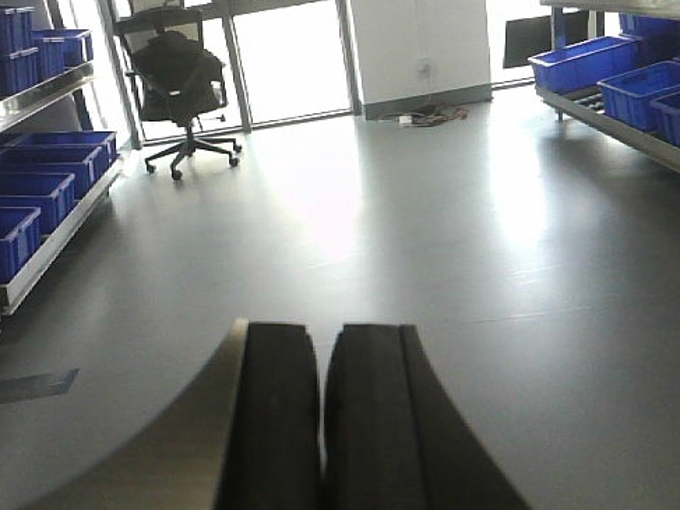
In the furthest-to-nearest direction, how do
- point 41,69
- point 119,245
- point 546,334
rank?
point 119,245, point 41,69, point 546,334

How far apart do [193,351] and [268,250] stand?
0.77 meters

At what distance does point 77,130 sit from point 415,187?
2.06 meters

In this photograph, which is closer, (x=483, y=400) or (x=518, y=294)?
(x=483, y=400)

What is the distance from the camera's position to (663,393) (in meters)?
1.64

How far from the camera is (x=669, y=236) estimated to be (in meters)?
2.40

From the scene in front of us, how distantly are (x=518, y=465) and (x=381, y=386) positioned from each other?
4.913ft

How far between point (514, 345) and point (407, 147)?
90.96 inches

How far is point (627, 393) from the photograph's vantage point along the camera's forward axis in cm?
165.8

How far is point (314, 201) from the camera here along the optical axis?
3331 millimetres

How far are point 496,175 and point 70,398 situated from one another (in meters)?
2.15

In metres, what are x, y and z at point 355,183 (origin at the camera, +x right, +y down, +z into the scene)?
(0.078, -0.363, 3.505)

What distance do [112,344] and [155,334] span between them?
14.4 cm

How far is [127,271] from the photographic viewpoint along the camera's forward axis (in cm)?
284.6

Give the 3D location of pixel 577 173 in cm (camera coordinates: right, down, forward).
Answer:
(105.4, -36.4, 313.6)

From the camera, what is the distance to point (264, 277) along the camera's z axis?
2577mm

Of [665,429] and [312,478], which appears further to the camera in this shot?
[665,429]

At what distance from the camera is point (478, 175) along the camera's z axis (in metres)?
3.33

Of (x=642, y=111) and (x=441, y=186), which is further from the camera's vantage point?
(x=441, y=186)

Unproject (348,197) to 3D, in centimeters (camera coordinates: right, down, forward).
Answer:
(4.1, -27.7, 332.6)

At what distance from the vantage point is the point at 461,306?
7.056 feet

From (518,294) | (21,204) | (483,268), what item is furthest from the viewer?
(21,204)

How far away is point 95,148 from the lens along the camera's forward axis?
11.358 feet
